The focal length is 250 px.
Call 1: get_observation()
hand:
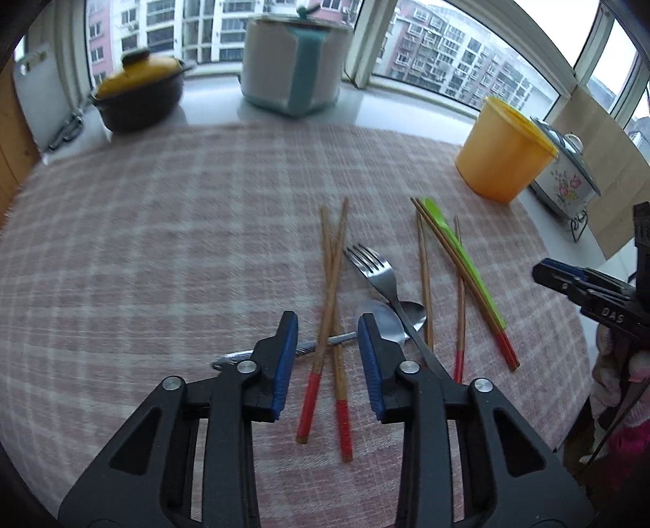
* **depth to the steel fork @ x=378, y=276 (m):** 0.20
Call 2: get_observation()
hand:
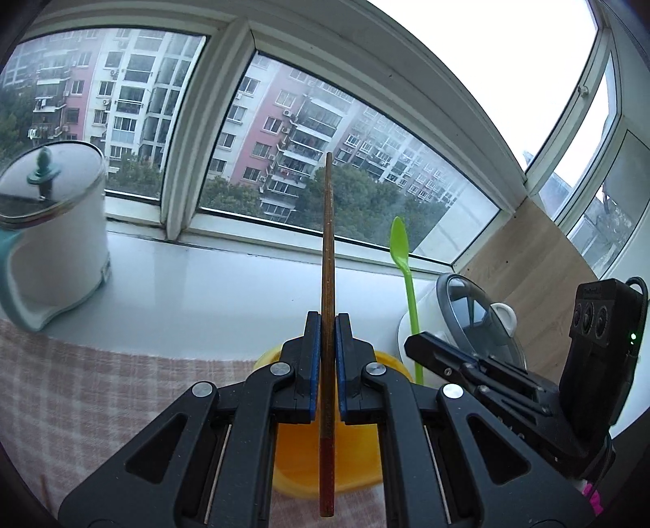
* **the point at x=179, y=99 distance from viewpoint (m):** 0.26
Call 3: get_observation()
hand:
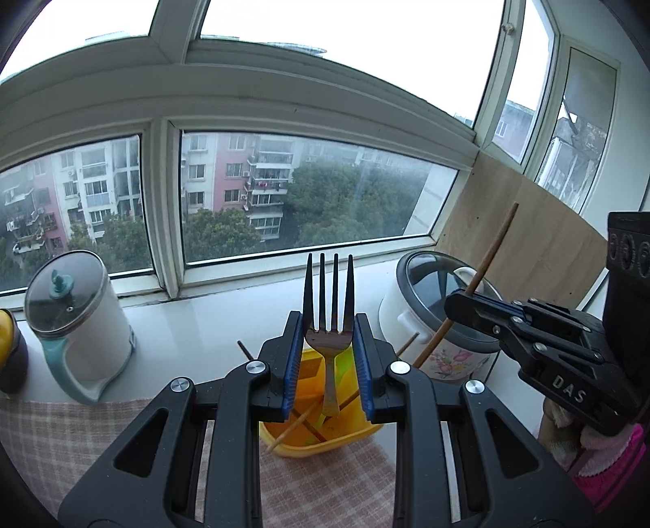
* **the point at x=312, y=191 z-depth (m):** 0.54
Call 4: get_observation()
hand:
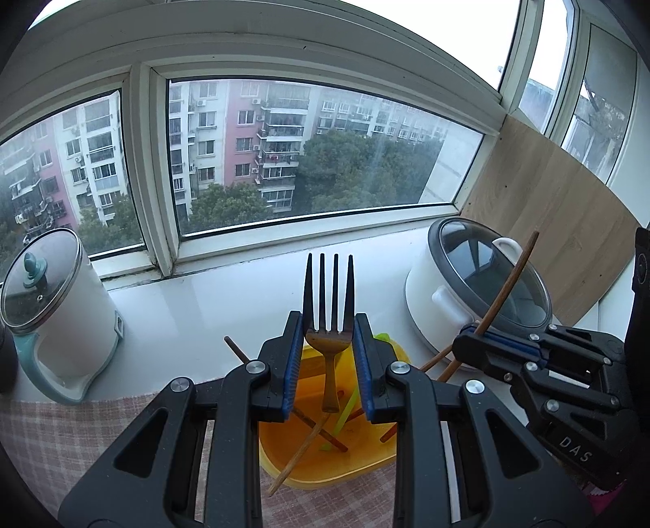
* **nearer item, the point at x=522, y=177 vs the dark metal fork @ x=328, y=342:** dark metal fork @ x=328, y=342
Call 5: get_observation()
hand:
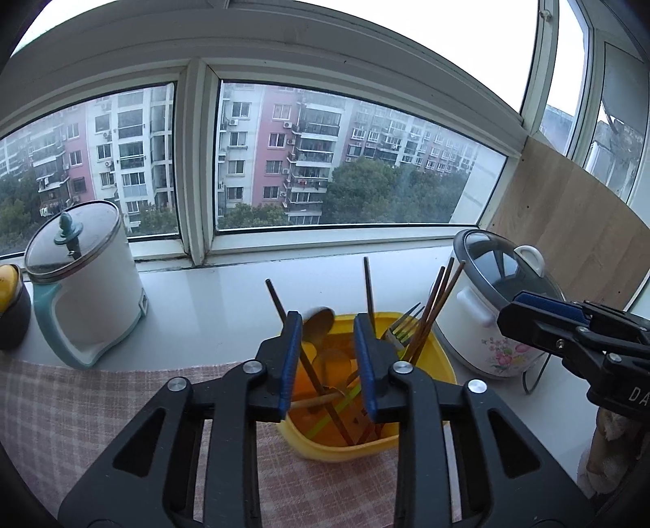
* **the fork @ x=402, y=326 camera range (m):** 0.22
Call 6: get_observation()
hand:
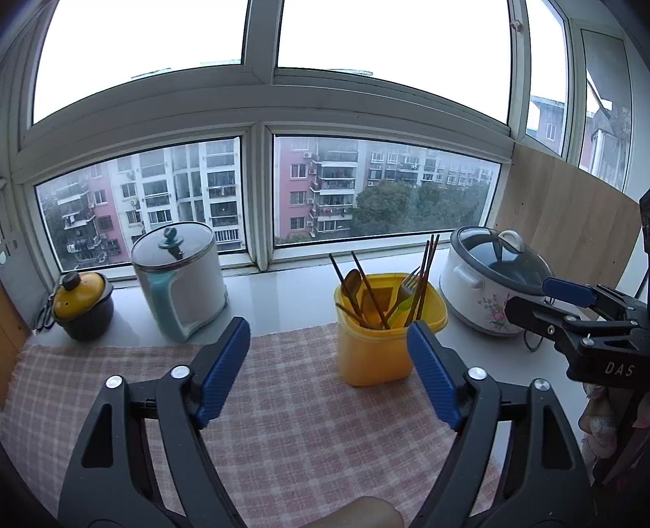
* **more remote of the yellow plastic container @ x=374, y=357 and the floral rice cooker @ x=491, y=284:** floral rice cooker
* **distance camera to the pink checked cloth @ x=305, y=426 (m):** 0.28
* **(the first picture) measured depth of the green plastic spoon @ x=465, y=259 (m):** 0.24
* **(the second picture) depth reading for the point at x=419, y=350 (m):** 0.15
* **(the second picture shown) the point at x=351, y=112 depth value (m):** 0.37
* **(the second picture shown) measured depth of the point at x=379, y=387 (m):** 0.07
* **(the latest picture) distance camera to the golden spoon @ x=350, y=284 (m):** 0.34
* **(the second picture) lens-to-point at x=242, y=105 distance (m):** 0.30
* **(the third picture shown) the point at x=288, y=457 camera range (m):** 0.26
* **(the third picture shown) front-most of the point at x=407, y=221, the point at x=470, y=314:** point at x=470, y=314
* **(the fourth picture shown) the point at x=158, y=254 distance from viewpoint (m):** 0.34
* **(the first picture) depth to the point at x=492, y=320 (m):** 0.21
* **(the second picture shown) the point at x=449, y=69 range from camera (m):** 0.33
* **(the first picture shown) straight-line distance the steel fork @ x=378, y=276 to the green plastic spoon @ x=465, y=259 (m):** 0.12
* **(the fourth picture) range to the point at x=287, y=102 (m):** 0.34
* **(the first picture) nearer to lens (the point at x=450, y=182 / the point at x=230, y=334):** point at x=230, y=334
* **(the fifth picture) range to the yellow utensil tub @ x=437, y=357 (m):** 0.19
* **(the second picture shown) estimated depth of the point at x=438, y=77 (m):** 0.28
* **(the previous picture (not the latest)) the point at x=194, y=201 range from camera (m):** 0.34
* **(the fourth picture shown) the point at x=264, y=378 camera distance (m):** 0.08
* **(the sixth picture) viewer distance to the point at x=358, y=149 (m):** 0.58
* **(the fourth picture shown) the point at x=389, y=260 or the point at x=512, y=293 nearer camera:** point at x=512, y=293
